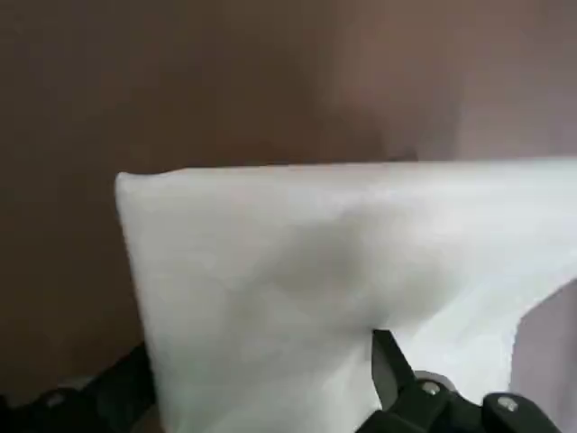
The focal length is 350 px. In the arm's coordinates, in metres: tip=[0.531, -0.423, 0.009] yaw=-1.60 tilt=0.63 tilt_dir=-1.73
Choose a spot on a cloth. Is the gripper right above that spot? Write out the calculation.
Cloth: pixel (269, 270)
Spot straight below the gripper: (271, 334)
Gap right in the picture ≈ -0.014 m
Gap up in the picture ≈ 0.040 m
Picture right, in the arm's axes = (cos(yaw), sin(yaw)) = (cos(-1.60), sin(-1.60)) = (-0.029, -1.000)
Picture up, in the arm's axes = (-sin(yaw), cos(yaw)) = (1.000, -0.029)
Move = gap right × picture right + gap up × picture up = -0.014 × (-0.029, -1.000) + 0.040 × (1.000, -0.029) = (0.040, 0.013) m
Target = tip + move = (0.531, -0.423) + (0.040, 0.013) = (0.571, -0.410) m
Length of the move = √(0.040² + 0.013²) = 0.042 m
Lined up (within 0.02 m)? 0.042 ≥ 0.02, so no
